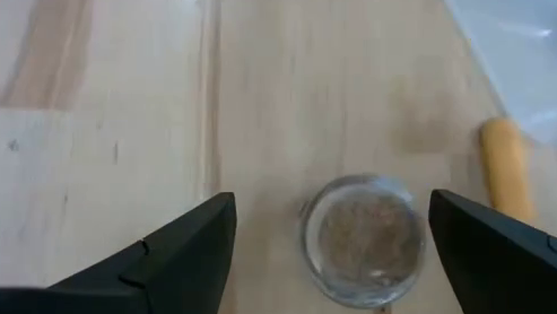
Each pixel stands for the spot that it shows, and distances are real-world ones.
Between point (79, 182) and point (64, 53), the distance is 6 centimeters.
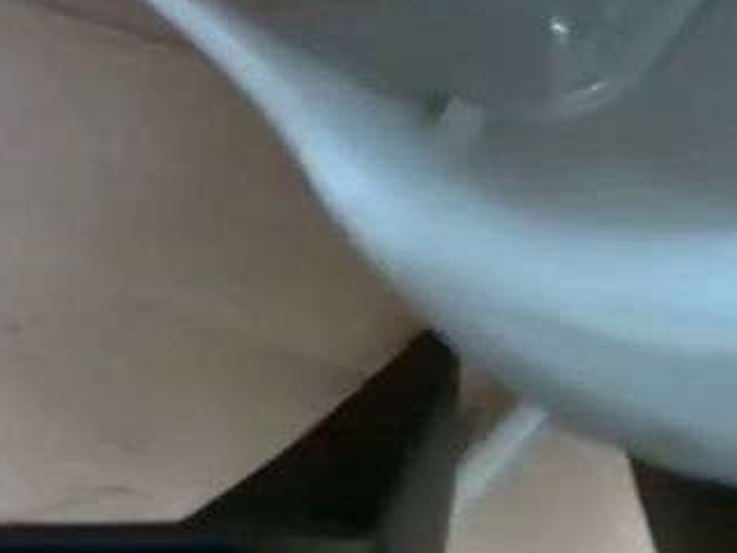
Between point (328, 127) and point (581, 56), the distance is 3 centimeters.
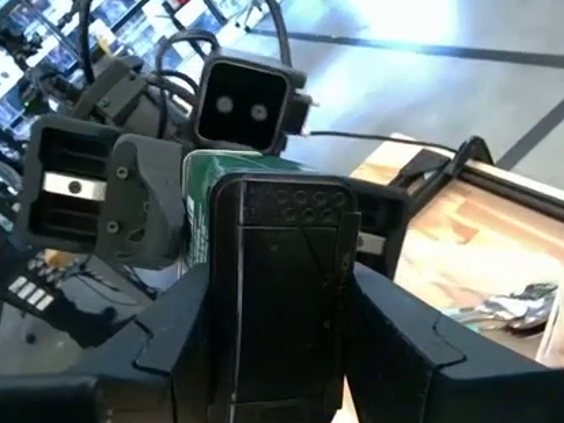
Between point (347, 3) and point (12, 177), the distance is 315 centimeters.
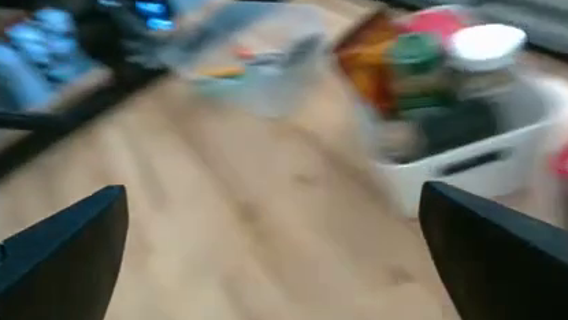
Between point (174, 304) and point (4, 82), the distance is 164 centimeters.
